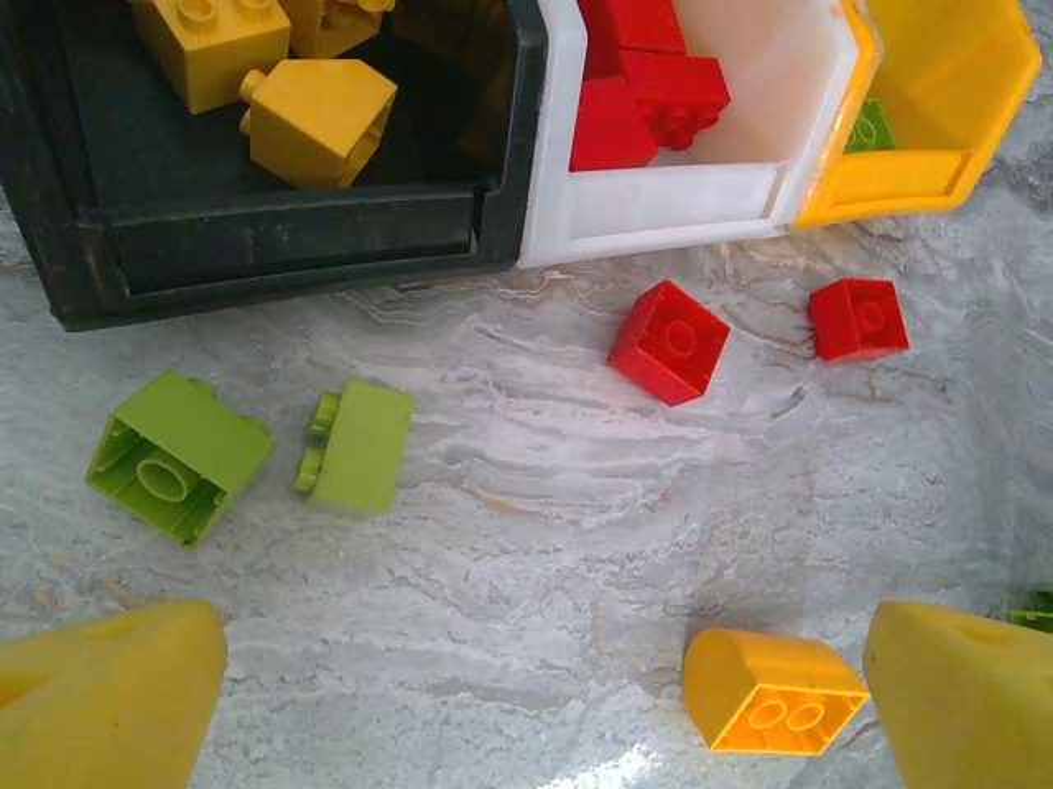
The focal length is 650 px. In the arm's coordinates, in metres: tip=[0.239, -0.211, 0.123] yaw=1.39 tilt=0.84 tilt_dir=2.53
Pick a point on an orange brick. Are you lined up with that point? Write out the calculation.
Orange brick: at (774, 691)
Going straight down, the gripper lands at: (387, 615)
Offset right in the image ≈ 0.116 m
Offset up in the image ≈ -0.024 m
Image right, in the arm's axes = (cos(yaw), sin(yaw)) = (cos(1.39), sin(1.39)) = (0.180, 0.984)
Image up, in the arm's axes = (-sin(yaw), cos(yaw)) = (-0.984, 0.180)
Move = offset right × image right + offset up × image up = 0.116 × (0.180, 0.984) + (-0.024) × (-0.984, 0.180) = (0.044, 0.110) m
New position = tip + move = (0.239, -0.211) + (0.044, 0.110) = (0.283, -0.101) m
Distance to move = √(0.044² + 0.110²) = 0.118 m
Lined up (within 0.02 m)? 0.118 ≥ 0.02, so no
